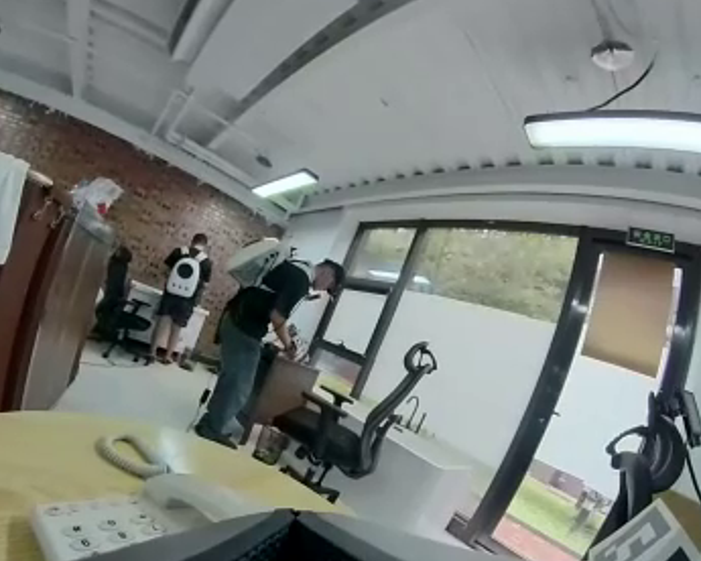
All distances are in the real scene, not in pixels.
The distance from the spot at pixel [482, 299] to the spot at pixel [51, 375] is 3.06 m.
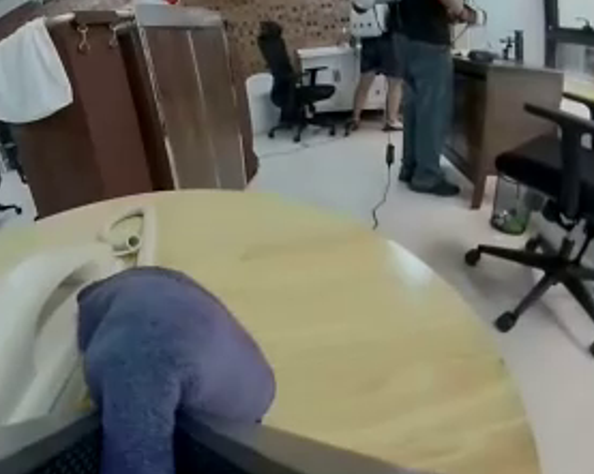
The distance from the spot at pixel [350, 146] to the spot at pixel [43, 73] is 2.50 m.
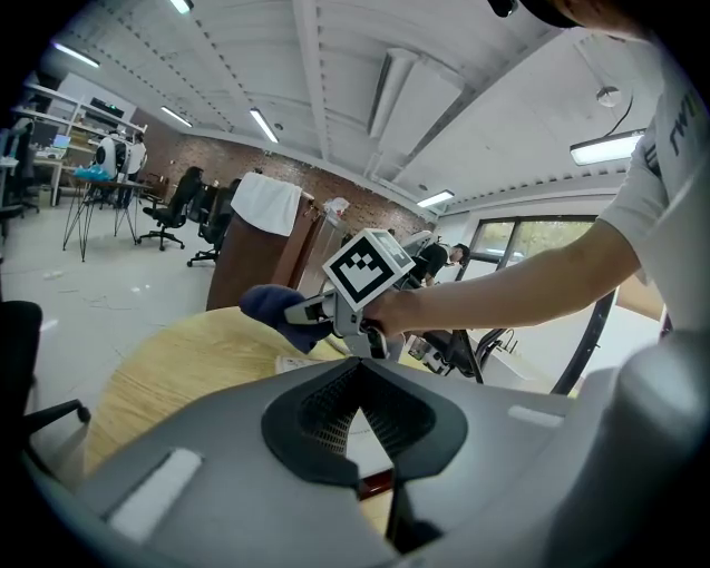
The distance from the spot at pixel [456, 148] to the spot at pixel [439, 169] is 0.68 m.
